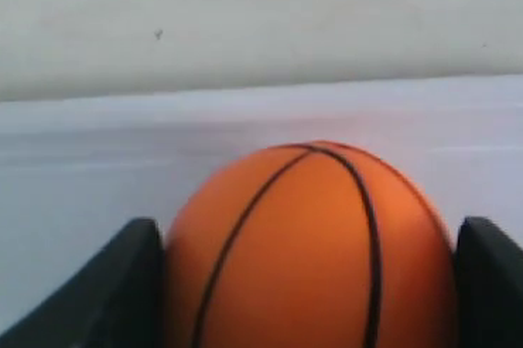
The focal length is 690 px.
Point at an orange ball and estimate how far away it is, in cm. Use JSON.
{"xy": [310, 294], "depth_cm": 9.7}
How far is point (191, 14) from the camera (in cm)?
16.1
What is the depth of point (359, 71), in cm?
15.7
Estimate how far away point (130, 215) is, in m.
0.16
